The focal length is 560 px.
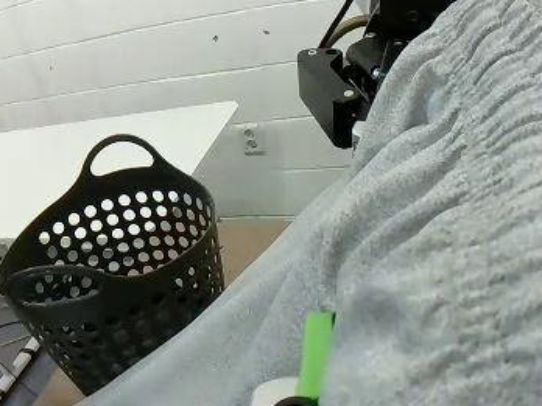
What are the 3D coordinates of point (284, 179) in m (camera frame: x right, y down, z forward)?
(0.046, -0.079, 1.919)

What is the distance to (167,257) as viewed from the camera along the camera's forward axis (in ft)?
2.291

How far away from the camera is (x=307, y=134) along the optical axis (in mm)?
1782

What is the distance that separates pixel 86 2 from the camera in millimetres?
1717

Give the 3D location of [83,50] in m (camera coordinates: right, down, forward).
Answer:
(-0.643, -0.520, 1.811)

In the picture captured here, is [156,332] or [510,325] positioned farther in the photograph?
[156,332]

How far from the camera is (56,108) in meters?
1.959

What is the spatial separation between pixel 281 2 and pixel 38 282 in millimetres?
1268

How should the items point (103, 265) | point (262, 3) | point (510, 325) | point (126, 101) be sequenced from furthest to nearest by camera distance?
1. point (126, 101)
2. point (262, 3)
3. point (103, 265)
4. point (510, 325)

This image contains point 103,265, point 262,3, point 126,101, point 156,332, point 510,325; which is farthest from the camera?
point 126,101

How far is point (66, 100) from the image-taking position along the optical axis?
6.334ft

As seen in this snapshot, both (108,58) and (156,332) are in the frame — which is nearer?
(156,332)

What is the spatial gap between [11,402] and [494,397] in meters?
2.027

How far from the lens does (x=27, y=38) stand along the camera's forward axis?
1.832 m

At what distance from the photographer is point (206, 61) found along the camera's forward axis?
1733mm

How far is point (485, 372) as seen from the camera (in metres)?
0.073

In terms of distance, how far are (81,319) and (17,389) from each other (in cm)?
160.6

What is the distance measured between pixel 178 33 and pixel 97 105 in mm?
425

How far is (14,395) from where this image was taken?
1761mm

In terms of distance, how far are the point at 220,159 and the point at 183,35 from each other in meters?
0.450

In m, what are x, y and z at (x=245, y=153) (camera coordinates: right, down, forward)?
(-0.086, -0.167, 1.885)

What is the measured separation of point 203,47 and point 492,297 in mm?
1729
